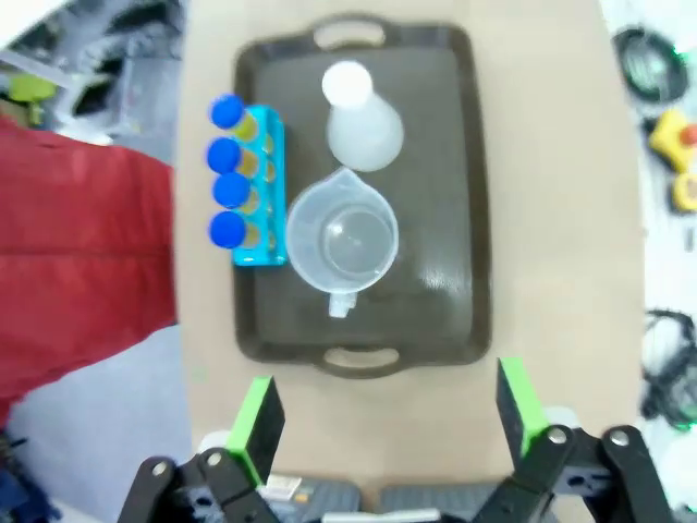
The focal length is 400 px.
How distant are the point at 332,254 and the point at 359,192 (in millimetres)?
113

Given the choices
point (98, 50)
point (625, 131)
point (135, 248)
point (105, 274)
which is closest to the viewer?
point (625, 131)

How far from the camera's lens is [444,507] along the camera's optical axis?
0.374 meters

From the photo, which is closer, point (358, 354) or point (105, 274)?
point (358, 354)

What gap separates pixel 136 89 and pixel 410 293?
5.566 ft

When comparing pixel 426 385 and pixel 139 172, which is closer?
pixel 426 385

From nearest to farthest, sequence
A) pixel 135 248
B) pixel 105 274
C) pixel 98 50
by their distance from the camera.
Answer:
pixel 105 274 → pixel 135 248 → pixel 98 50

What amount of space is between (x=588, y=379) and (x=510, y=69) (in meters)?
0.389

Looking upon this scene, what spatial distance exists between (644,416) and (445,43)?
64.1 cm

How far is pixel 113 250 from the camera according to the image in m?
0.502

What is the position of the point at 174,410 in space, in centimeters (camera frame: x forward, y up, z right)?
(148.6, -60.2, -74.8)

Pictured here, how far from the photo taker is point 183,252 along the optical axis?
47.5 centimetres

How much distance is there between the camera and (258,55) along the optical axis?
0.441 meters

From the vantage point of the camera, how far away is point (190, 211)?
472mm

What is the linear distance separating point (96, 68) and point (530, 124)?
179.1 centimetres

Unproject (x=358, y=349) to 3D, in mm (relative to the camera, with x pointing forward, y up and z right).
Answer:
(443, -92, 8)

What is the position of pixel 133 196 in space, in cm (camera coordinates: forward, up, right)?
(54.0, 11.0, -33.6)

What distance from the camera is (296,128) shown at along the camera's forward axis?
446 millimetres

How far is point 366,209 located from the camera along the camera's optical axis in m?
0.435

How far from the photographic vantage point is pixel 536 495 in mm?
70

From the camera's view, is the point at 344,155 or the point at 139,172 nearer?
the point at 344,155

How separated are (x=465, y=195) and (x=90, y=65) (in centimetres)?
184.8

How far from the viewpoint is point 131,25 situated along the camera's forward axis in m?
1.341
